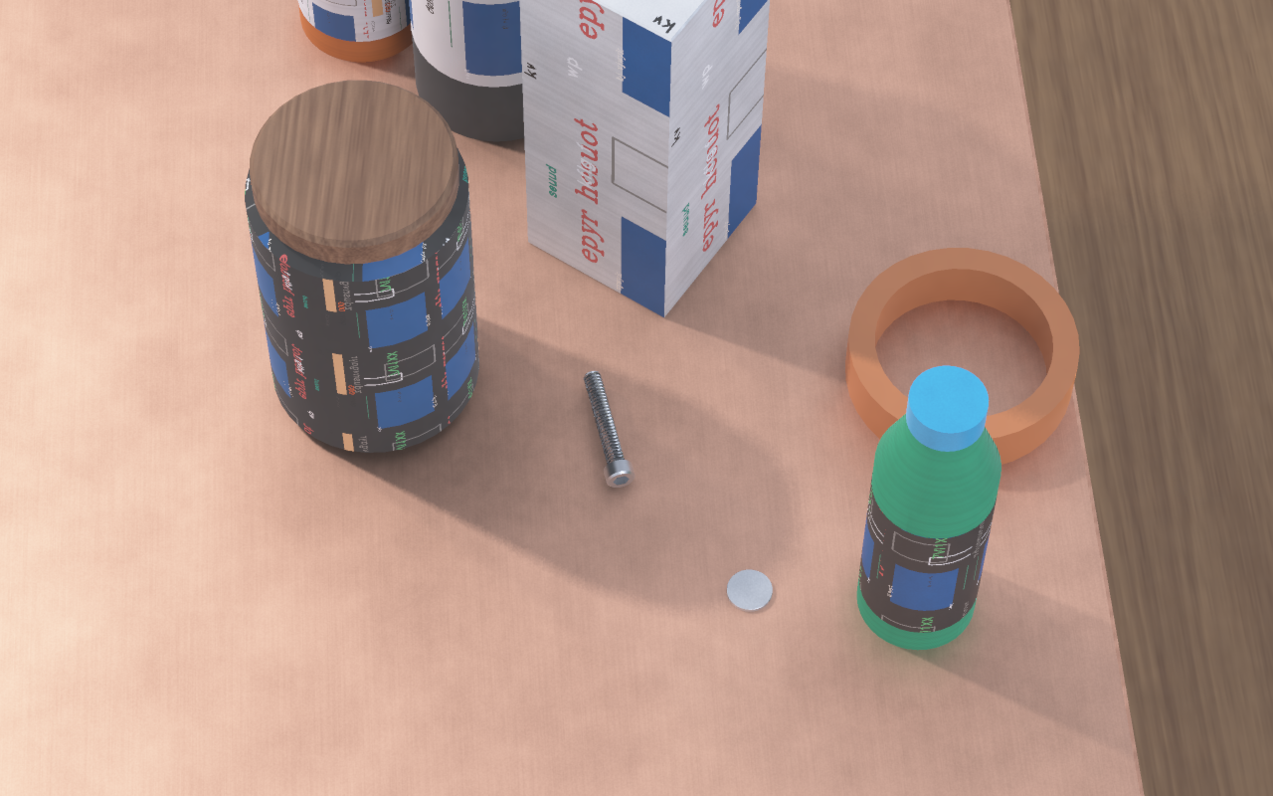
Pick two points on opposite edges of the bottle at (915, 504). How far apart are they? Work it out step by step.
Real size: about 4.8 cm
Edge pixels: (869, 495), (992, 519)
Apparent size = sqrt((992 - 869)^2 + (519 - 495)^2) = 125 px
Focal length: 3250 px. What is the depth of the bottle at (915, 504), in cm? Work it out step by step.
Distance from the camera = focal length * real size / apparent size = 3250 * 4.8 / 125 = 124.8 cm
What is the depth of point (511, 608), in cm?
134.2
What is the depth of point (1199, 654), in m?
2.374
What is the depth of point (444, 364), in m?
1.342
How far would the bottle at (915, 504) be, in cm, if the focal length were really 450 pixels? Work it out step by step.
Distance from the camera = focal length * real size / apparent size = 450 * 4.8 / 125 = 17.3 cm
